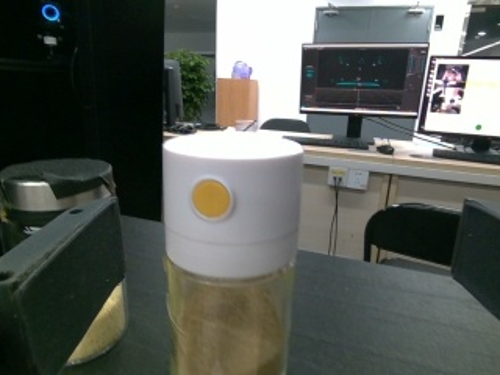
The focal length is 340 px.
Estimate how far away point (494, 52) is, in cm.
368.2
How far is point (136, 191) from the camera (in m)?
1.447
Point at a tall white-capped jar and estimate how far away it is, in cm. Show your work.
Location: (232, 258)
Edges: (166, 253), (296, 253)
Span in pixels = 296 - 166 = 130 px
Physical span ≈ 5.3 cm
Depth = focal length * physical span / span in pixels = 340 * 5.3 / 130 = 13.9 cm
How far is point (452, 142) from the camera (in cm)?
170.9
